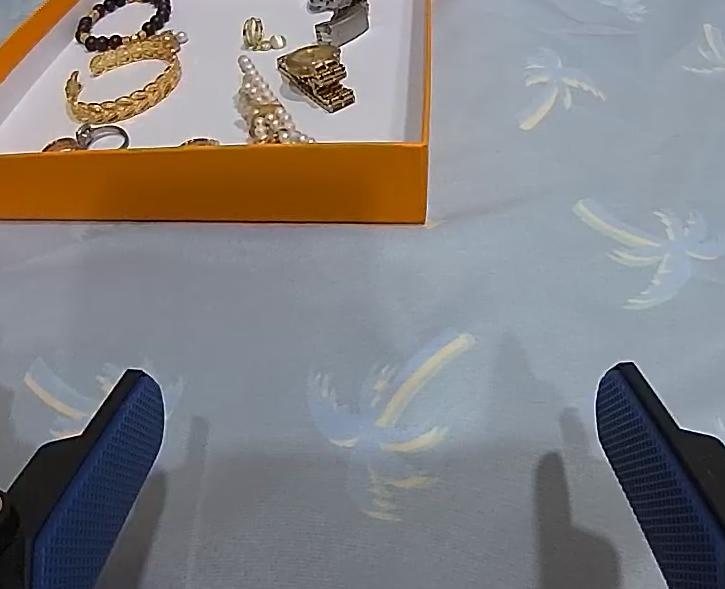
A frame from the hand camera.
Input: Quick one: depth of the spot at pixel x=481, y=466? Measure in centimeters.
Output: 14.2
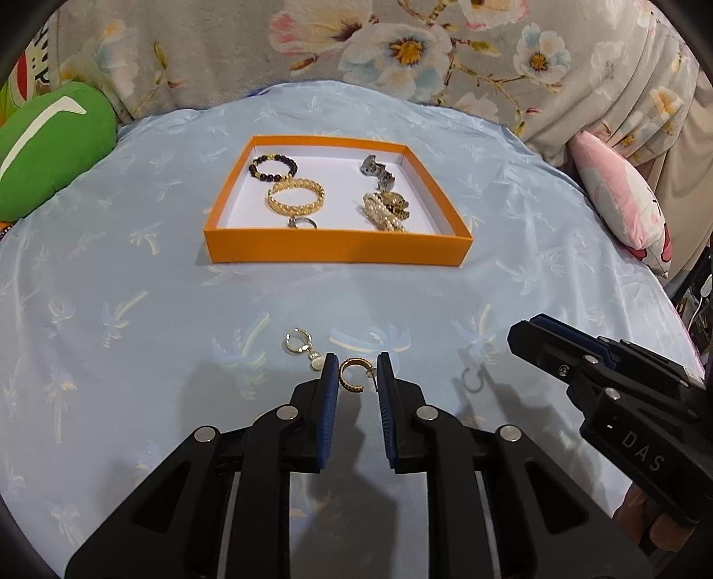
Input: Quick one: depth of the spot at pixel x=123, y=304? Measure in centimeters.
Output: 14.8
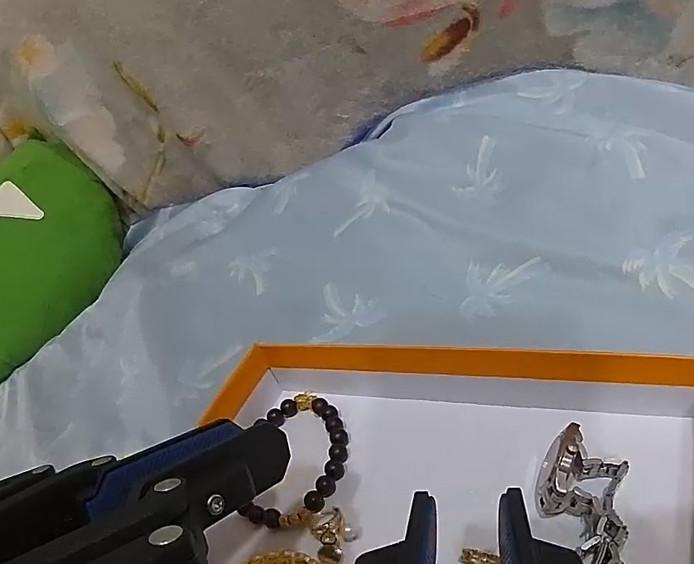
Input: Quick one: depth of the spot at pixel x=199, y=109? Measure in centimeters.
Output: 44.5
